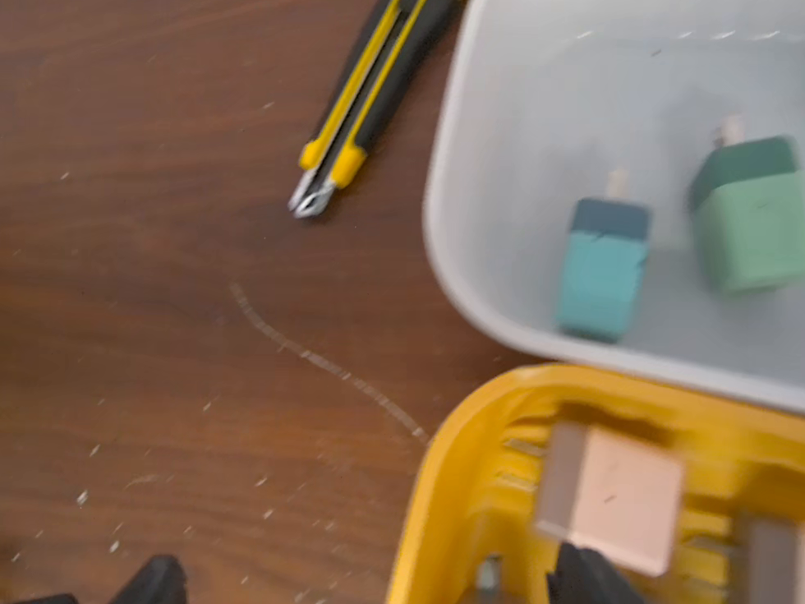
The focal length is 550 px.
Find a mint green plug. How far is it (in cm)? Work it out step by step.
Location: (747, 191)
Endpoints: (738, 142), (763, 288)
Apparent size = sqrt((763 - 738)^2 + (288 - 142)^2) = 148 px
True size ≈ 4.8 cm
Distance = focal length * true size / apparent size = 550 * 4.8 / 148 = 17.8 cm
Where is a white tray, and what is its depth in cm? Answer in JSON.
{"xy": [664, 10], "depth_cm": 23.1}
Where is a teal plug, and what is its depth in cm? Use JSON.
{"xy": [609, 229], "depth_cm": 20.6}
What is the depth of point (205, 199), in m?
0.337
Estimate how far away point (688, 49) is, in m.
0.244
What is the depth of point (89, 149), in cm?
38.6
